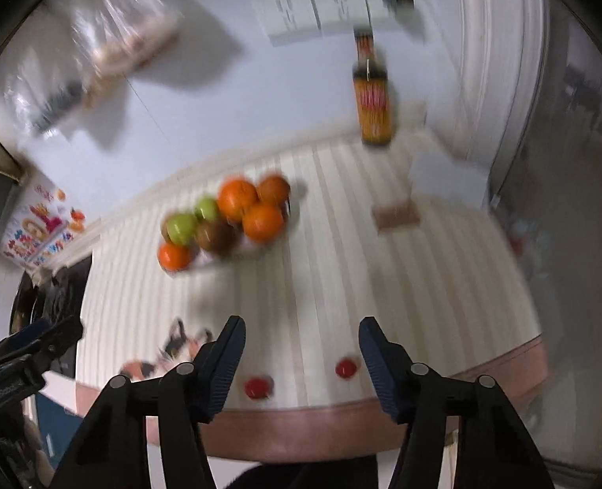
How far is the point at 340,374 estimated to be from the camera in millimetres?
256

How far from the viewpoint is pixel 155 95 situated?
337 millimetres

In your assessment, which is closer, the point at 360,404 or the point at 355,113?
the point at 360,404

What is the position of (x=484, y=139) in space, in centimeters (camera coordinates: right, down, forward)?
(35.7, -21.2, 34.5)

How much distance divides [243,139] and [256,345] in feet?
1.322

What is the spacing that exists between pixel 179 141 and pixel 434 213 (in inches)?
20.13

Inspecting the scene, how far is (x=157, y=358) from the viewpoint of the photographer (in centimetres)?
33.8

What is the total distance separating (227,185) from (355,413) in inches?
14.94

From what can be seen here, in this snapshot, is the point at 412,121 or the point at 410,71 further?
the point at 412,121

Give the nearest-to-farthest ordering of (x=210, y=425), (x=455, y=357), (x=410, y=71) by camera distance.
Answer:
(x=455, y=357), (x=210, y=425), (x=410, y=71)

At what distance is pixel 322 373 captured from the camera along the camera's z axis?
0.276 metres

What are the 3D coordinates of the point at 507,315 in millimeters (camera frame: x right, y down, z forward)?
(292, 94, 240)

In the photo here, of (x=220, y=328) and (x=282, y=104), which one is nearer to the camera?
(x=220, y=328)

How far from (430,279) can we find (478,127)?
12.10 inches

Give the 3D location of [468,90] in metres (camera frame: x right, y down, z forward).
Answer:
(0.295, -0.279, 0.291)

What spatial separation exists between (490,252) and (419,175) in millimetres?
173

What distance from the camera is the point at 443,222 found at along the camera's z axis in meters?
0.338

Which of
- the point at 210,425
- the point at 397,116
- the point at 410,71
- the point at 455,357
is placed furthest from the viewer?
the point at 397,116

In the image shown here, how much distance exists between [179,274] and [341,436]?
0.379 metres

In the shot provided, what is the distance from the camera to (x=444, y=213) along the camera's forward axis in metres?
0.345

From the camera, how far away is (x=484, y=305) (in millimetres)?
259

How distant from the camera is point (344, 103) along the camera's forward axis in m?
0.429

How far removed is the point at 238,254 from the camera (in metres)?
0.384
